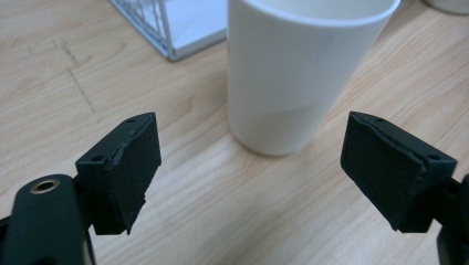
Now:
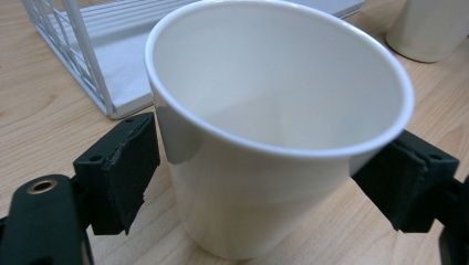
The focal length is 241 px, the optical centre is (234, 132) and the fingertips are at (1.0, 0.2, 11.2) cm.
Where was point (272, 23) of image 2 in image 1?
out of view
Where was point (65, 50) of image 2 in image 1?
[130, 7]
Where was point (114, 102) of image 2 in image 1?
[174, 45]
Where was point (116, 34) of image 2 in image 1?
out of view
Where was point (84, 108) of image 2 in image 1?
[149, 53]
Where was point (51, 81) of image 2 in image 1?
[120, 33]
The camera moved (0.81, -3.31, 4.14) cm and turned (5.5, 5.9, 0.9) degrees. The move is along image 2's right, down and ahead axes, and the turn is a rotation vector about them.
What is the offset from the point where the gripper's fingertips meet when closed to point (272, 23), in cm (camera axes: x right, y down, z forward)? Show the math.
In image 1: out of view, so can't triangulate
Depth ≈ 10.2 cm
Right of the camera = (x − centre x) × depth ÷ focal length = (272 − 234) × 10.2 ÷ 241 = 1.6 cm
Down from the camera = (y − centre y) × depth ÷ focal length = (23 − 132) × 10.2 ÷ 241 = -4.6 cm
From the fingertips = (right, down, depth) − fingertips = (1.6, -4.6, 10.2) − (1.0, 0.2, 11.2) = (0.6, -4.8, -1.0) cm
If I closed now, would that point be between the fingertips? no
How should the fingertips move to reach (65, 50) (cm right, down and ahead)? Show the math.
In image 1: (130, 7)
Lens distortion: small
Without the rotation = (130, 7) rotated by (-5.5, -5.9, -0.9) degrees = (103, 31)
Disparity in x = 103 − 65 = 38 px
Pixels from centre = 103 − 234 = -131 px
Depth = (focal length × move right − pixels from centre × move ahead) ÷ disparity = (241 × 0.81 − (-131) × 4.14) ÷ 38 = (195.21 − (-542.34)) ÷ 38 = 737.55 ÷ 38 = 19.4 cm
Right of the camera ≈ -13.8 cm
Down from the camera ≈ -6.7 cm
From the fingertips = (right, down, depth) − fingertips = (-13.8, -6.7, 19.4) − (1.0, 0.2, 11.2) = (-14.8, -6.9, 8.2) cm
If I closed now, would that point be between the fingertips? no
